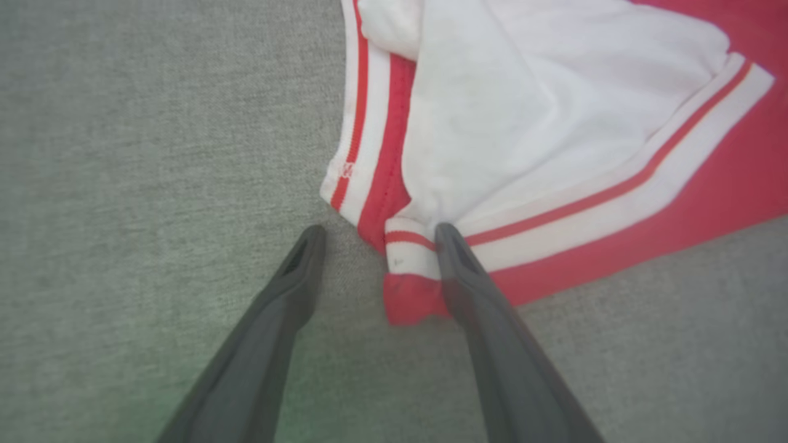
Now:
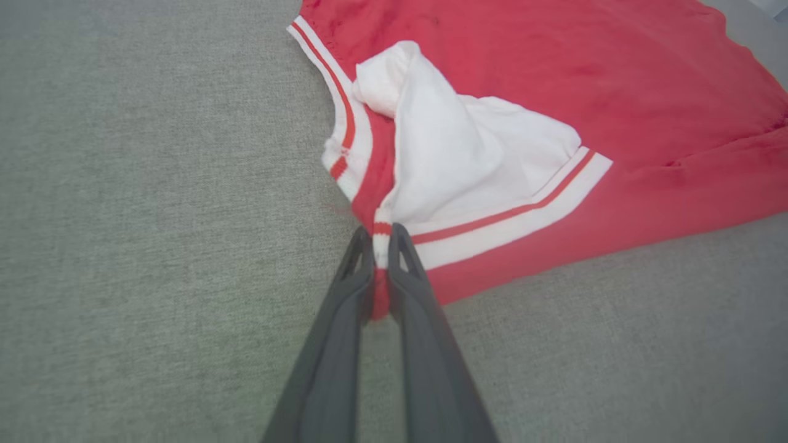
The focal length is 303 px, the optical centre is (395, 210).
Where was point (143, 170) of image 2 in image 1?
[87, 96]
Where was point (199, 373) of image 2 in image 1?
[181, 379]
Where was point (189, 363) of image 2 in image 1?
[167, 366]
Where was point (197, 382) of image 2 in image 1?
[180, 392]
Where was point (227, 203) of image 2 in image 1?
[205, 140]
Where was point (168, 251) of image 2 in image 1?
[127, 211]
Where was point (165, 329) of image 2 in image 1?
[130, 320]
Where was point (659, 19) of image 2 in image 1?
out of view
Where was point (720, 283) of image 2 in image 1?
out of view
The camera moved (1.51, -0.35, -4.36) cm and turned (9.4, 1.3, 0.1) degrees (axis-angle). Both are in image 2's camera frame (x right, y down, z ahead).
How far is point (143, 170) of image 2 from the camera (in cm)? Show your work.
Same point in image 1: (87, 96)
Lens distortion: too large to triangulate
Depth ≈ 14.5 cm
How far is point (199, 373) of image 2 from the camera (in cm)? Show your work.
Same point in image 1: (181, 379)
Lens distortion: too large to triangulate
Depth ≈ 11.6 cm
